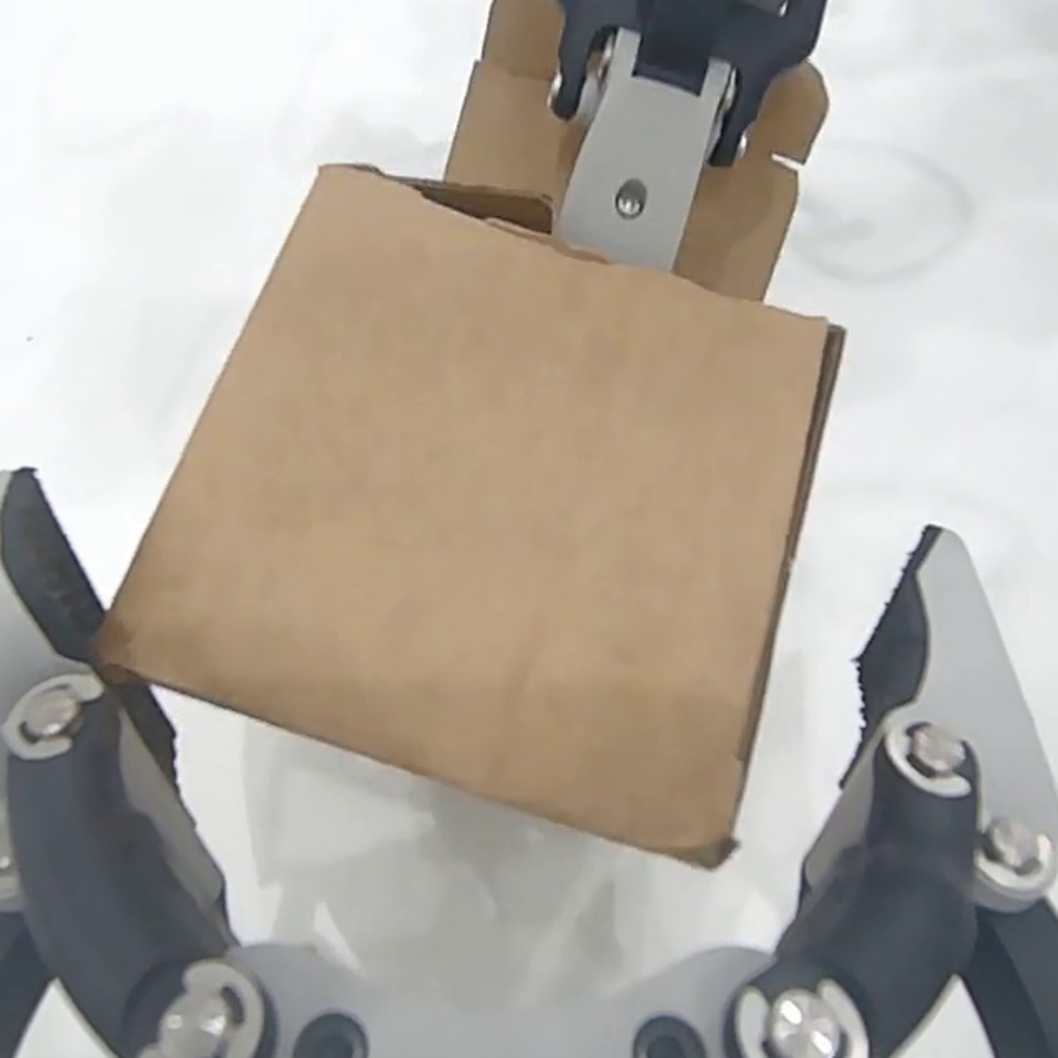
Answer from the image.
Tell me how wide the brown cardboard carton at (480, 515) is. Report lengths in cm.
8.9 centimeters
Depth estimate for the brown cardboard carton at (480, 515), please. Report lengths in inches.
4.6 inches
